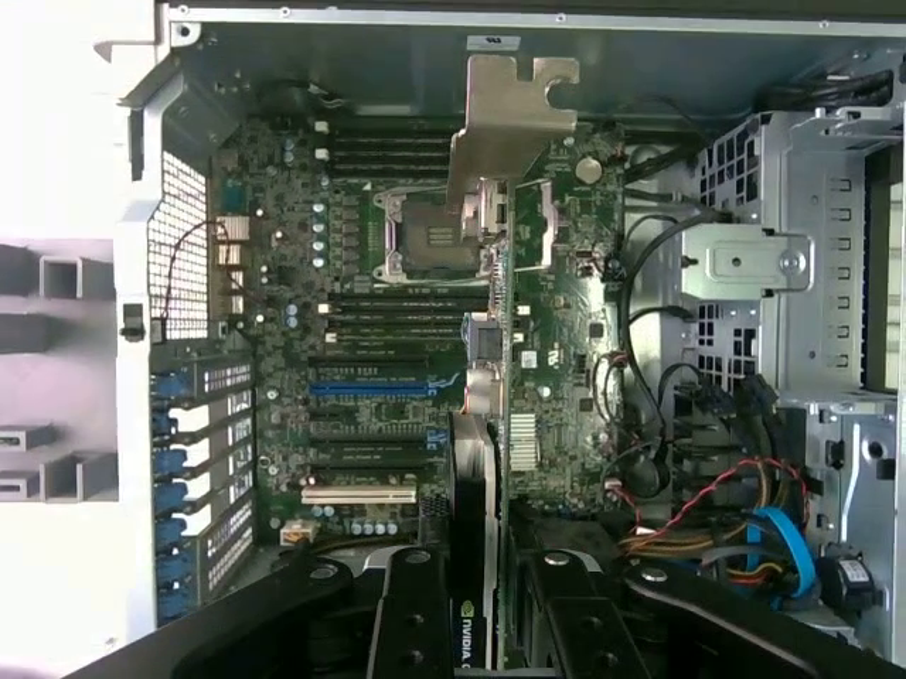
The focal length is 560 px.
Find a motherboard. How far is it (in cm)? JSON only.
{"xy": [365, 290], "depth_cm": 42.6}
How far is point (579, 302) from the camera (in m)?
0.43
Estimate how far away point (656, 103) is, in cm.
40.2
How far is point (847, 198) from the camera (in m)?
0.35
